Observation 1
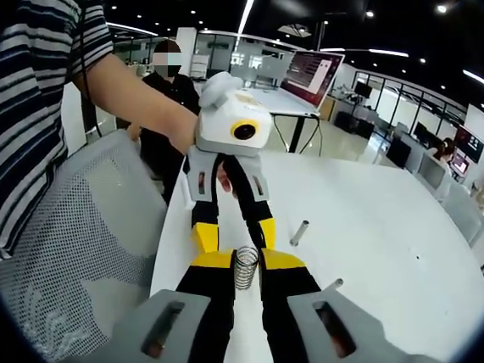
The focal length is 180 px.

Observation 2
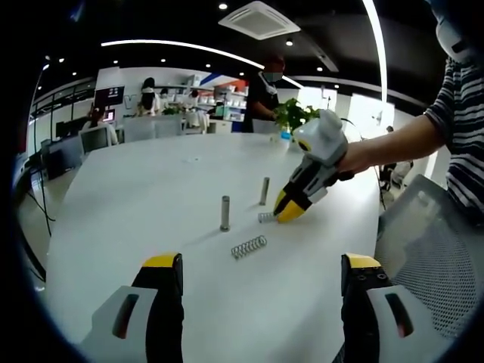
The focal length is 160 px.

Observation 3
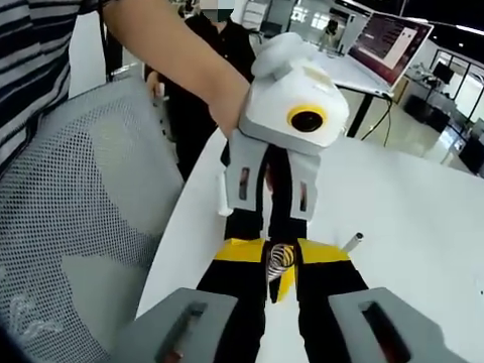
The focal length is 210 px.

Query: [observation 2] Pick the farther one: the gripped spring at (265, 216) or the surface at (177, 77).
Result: The surface at (177, 77)
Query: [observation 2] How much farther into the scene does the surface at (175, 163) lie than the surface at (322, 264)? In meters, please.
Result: Approximately 0.300 m
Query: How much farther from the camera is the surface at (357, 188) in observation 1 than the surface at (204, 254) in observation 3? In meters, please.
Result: 0.309 m
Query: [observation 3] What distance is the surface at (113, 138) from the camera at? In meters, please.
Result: Approximately 0.203 m
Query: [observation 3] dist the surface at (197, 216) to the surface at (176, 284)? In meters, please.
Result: Approximately 0.106 m
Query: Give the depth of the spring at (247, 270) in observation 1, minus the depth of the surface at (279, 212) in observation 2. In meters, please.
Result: -0.174 m
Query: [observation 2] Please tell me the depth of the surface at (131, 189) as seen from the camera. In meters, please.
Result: Approximately 0.298 m
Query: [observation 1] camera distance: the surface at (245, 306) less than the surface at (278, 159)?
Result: Yep
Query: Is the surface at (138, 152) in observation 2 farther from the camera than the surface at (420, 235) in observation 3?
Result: Yep
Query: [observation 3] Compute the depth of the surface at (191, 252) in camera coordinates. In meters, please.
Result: Approximately 0.254 m
